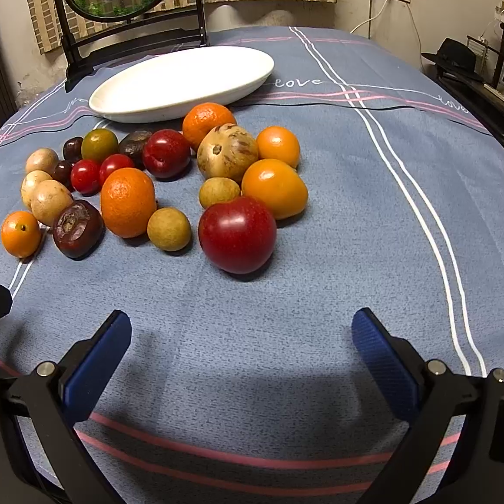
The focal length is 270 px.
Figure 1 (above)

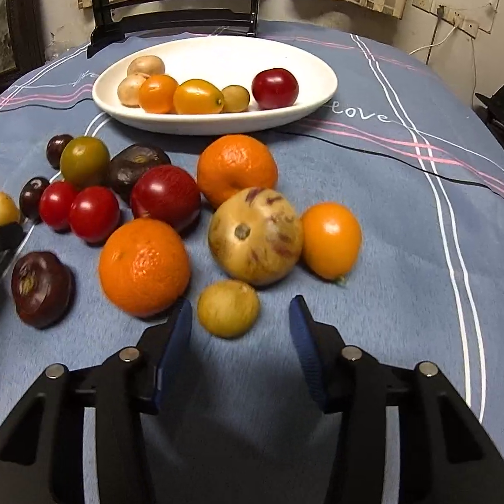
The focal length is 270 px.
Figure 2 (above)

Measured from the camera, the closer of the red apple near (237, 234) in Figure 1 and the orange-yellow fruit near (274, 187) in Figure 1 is the red apple.
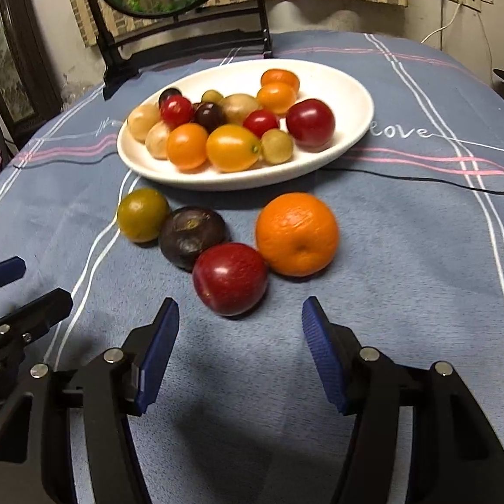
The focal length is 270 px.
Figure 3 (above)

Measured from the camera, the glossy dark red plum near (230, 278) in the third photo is five inches away.
